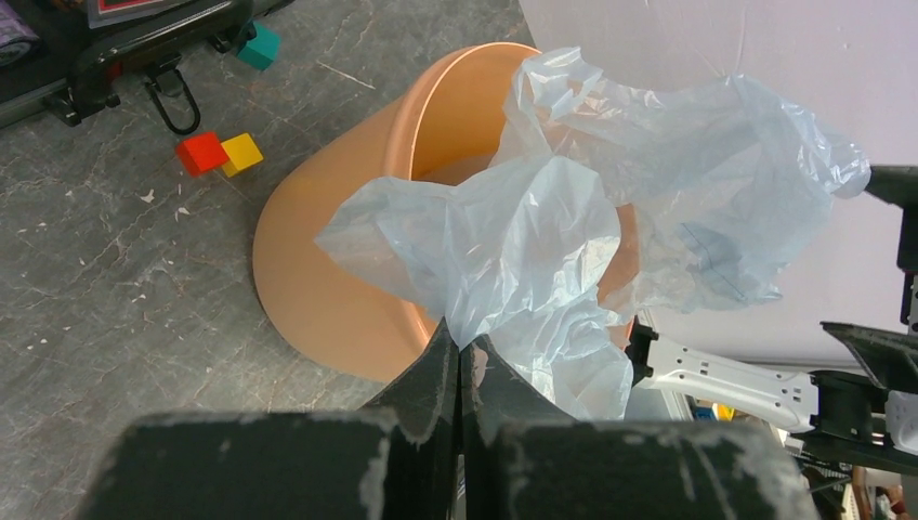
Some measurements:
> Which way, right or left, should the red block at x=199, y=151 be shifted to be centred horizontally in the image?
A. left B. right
B.
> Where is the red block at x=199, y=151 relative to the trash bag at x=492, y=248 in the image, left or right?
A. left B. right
A.
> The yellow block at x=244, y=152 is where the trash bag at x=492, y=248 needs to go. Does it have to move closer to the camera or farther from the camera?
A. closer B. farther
B.
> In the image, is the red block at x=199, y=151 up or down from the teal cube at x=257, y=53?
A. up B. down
B.
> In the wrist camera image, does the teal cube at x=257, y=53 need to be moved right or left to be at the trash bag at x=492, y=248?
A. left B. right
B.
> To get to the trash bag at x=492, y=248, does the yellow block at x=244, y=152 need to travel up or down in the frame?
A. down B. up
A.
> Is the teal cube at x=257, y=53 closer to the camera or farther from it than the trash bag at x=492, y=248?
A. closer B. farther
B.
